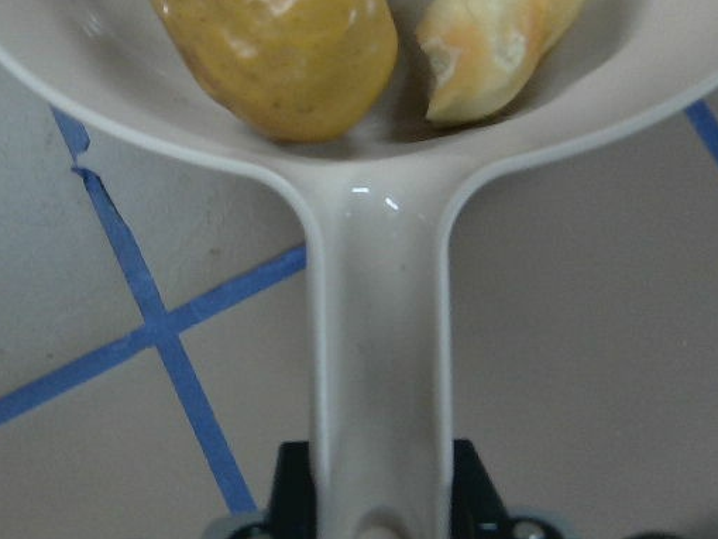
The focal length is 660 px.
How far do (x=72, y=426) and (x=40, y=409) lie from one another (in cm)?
1.5

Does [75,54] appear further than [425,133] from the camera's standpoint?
No

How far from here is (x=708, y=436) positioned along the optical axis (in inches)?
10.24

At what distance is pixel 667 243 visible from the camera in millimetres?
272

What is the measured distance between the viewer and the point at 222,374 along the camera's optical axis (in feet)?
0.864

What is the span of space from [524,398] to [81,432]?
177mm

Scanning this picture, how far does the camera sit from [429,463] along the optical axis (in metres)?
0.138

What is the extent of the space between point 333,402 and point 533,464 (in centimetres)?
14.7

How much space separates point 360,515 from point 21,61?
0.401 feet

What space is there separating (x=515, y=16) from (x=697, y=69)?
4.4cm

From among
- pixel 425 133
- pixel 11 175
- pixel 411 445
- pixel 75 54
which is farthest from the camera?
pixel 11 175

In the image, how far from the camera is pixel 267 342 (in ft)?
0.870

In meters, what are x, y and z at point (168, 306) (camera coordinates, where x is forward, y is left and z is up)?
(0.268, 0.079, -0.015)

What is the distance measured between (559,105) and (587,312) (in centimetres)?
12.3

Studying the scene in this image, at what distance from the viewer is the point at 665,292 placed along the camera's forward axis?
0.881 feet

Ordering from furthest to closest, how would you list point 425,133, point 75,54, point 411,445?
point 425,133, point 75,54, point 411,445

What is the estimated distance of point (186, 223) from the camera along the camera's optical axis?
0.273 meters

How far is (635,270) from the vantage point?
270mm

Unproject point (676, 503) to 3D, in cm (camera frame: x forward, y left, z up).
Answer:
(25.6, -12.0, -8.9)

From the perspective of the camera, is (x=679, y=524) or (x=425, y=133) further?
(x=679, y=524)

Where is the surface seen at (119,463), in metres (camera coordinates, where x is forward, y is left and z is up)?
(0.258, 0.095, -0.077)

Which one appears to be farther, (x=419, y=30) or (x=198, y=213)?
(x=198, y=213)

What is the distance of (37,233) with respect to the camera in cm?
27.2
